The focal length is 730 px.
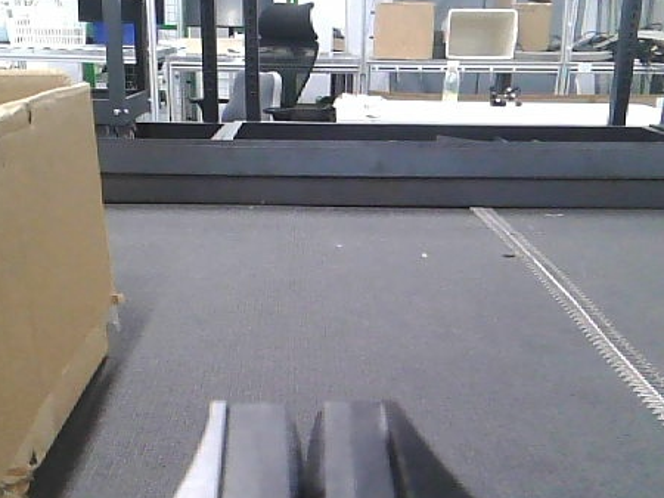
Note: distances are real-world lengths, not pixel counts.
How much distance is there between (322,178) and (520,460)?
23.19 inches

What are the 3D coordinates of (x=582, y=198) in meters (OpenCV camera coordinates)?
(0.326, -0.066, 0.975)

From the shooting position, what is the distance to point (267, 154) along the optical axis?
3.048 feet

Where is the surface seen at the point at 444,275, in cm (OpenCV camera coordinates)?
(10.7, 2.5, 69.8)

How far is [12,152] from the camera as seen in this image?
337 millimetres

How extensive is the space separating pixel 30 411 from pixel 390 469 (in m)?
0.313

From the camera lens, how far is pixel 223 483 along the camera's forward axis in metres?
0.087

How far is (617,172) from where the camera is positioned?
3.167 feet

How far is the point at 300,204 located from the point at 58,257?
1.871ft

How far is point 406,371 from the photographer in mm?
508

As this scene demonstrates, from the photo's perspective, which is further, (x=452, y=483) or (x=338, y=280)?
(x=338, y=280)

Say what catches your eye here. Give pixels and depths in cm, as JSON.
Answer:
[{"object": "dark raised edge strip", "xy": [433, 167], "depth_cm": 95.1}]

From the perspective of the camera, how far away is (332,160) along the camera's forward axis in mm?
939

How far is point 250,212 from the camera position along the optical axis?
896mm

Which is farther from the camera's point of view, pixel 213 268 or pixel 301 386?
pixel 213 268

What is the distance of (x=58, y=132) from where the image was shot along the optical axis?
40.9cm

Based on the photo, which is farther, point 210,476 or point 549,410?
point 549,410

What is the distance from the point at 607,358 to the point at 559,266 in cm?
20.7
